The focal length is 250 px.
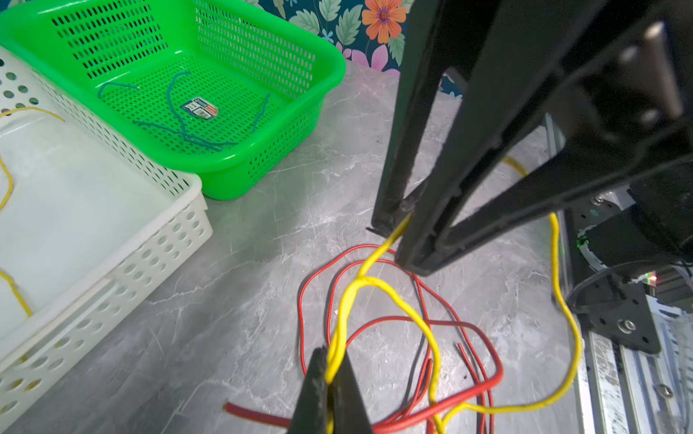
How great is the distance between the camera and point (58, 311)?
0.501 feet

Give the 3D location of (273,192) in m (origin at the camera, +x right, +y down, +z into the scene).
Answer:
(-0.096, -0.029, 0.320)

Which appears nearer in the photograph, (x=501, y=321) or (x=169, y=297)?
(x=169, y=297)

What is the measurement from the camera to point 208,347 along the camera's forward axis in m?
0.216

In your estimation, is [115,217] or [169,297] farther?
[115,217]

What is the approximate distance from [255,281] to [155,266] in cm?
9.1

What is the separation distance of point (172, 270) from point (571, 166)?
0.301m

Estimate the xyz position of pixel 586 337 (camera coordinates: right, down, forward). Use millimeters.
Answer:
(257, 121, 280)

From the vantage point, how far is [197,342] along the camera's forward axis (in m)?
0.217

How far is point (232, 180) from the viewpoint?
0.861 feet

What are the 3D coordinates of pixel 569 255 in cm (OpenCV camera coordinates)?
(28.6, 4.7, 33.4)

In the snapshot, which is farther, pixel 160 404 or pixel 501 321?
pixel 501 321

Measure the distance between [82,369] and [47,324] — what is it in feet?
0.234

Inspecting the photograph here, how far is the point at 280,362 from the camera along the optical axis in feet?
0.720

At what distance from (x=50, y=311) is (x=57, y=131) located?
0.301 metres

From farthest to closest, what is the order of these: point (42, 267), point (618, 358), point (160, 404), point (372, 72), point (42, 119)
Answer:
point (372, 72) → point (42, 119) → point (618, 358) → point (42, 267) → point (160, 404)

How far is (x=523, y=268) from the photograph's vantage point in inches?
12.42

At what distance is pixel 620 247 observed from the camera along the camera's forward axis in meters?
0.299

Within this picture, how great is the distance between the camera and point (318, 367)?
0.079 metres

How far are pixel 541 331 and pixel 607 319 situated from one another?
0.070 meters

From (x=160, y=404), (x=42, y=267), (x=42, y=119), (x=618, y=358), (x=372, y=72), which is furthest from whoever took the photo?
(x=372, y=72)

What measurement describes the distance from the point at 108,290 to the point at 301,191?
0.686 ft

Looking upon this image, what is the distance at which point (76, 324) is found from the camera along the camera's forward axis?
0.576 ft
